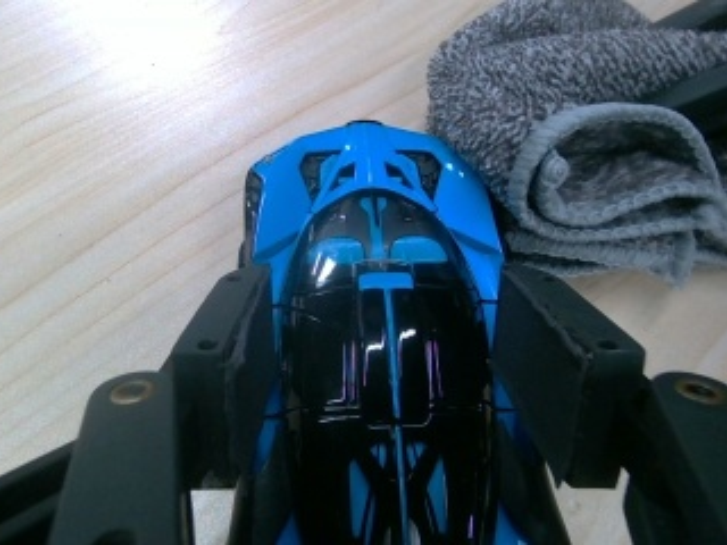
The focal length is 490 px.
Looking at this photo, what's the depth of the surface at (550, 28)? Use centimeters. Answer: 15.6 centimetres
Camera-wise, the surface at (589, 457) or the surface at (475, 110), which is closer? Answer: the surface at (589, 457)
How far apart, point to point, are the surface at (589, 457) and the surface at (550, 28)? Use centimeters. Answer: 13.6 centimetres
Am I right that the surface at (560, 239) is closer to the camera than the surface at (148, 380), or not? Yes or no? Answer: no
What's the depth to the surface at (489, 196)? Use centimeters. Answer: 13.2 centimetres
From the camera, how far is the surface at (466, 171)? Use centimeters. Answer: 13.5 centimetres
If you stretched a string from the surface at (475, 110) straight to the surface at (466, 171), how long would it be? Use centimeters. Answer: 1.6 centimetres
